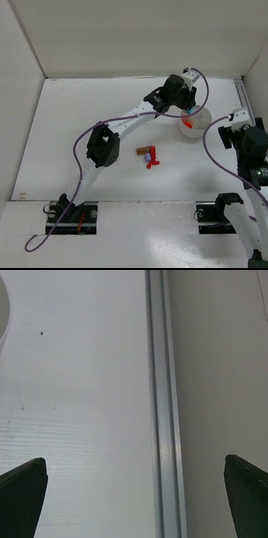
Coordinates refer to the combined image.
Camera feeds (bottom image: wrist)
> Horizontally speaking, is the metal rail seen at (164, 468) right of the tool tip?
yep
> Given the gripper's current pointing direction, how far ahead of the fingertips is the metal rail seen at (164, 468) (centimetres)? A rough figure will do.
Around 16 cm forward.
